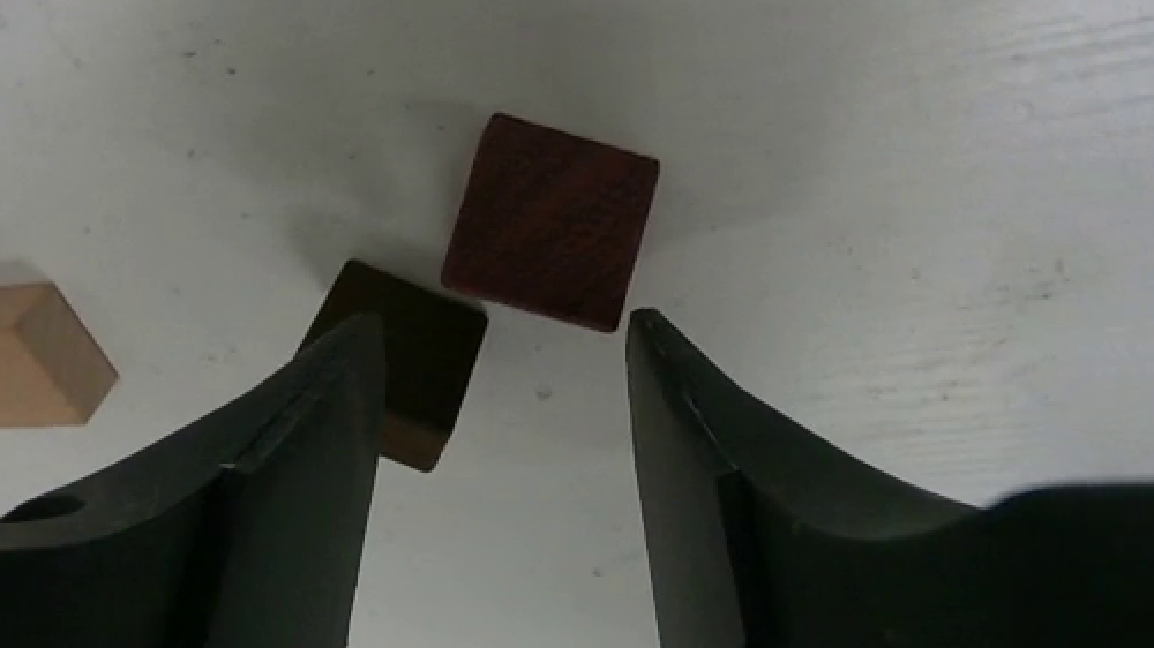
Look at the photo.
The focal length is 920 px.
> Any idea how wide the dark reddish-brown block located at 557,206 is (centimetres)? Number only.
2.9
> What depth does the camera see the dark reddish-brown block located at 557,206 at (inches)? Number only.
5.8
